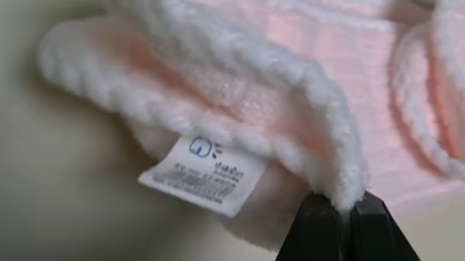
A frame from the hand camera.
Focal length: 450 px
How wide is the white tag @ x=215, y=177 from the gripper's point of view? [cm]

1.7 cm

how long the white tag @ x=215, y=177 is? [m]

0.024 m

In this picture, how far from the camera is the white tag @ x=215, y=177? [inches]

4.7 in

